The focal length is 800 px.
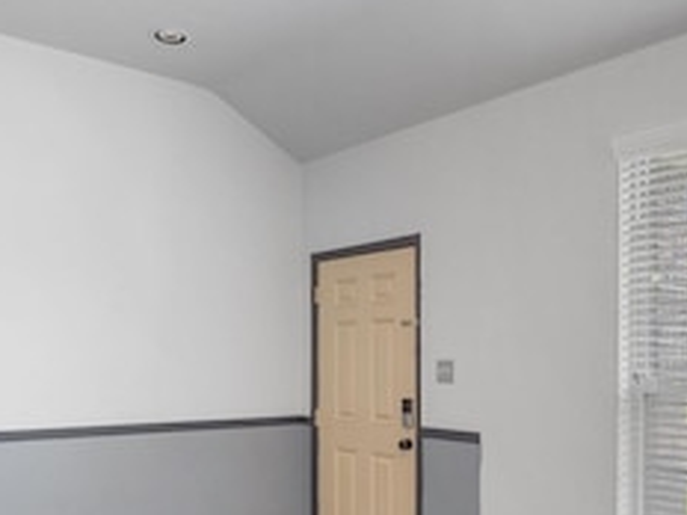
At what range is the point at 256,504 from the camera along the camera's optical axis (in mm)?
4807

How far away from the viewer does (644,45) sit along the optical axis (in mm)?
3437

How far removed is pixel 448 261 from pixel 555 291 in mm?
733

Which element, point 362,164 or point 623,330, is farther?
point 362,164

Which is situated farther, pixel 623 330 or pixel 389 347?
pixel 389 347

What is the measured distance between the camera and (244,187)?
5.09m

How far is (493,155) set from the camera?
407cm

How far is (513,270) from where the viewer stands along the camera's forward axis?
3.88m

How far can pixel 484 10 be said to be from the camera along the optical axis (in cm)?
353

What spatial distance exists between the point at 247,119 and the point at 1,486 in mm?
2547

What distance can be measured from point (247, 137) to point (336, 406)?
1747 millimetres

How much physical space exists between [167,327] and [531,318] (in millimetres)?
2116

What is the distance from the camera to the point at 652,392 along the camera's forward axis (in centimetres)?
325

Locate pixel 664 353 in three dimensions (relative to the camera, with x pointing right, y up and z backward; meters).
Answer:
(1.34, -0.41, -3.24)

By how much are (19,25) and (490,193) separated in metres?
2.43

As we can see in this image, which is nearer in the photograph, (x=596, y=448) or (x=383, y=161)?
(x=596, y=448)

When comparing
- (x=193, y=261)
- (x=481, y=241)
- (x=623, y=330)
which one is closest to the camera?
(x=623, y=330)

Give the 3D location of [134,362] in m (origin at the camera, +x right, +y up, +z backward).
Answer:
(-1.16, -0.61, -4.52)

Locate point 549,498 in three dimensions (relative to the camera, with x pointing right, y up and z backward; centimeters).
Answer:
(96, -113, -355)

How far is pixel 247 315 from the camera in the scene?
5.00m

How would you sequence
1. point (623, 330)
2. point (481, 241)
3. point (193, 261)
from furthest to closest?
1. point (193, 261)
2. point (481, 241)
3. point (623, 330)

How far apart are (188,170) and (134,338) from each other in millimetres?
1042

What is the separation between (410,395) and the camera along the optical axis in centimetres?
441
